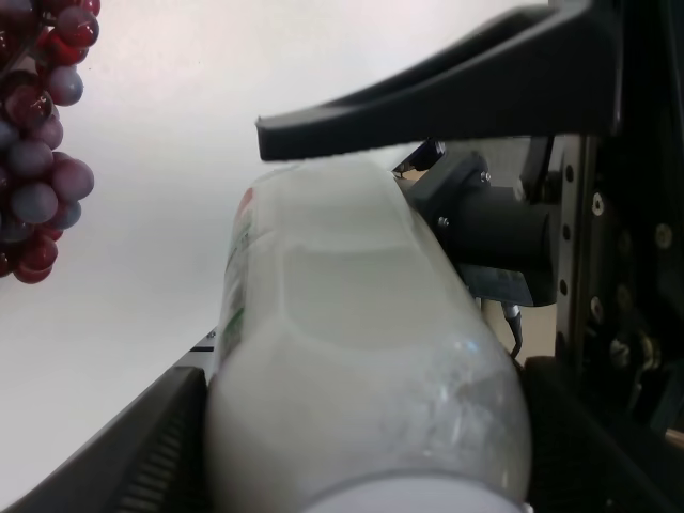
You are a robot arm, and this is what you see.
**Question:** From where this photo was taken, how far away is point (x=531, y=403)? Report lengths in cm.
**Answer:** 11.0 centimetres.

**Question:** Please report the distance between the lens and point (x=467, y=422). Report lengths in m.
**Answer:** 0.094 metres.

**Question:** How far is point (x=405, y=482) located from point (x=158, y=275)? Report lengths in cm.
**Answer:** 34.4 centimetres.

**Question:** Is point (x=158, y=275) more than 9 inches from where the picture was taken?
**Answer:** Yes.

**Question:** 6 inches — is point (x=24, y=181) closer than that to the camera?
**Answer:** No.

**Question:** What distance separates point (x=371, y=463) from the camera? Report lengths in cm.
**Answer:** 8.8 centimetres.

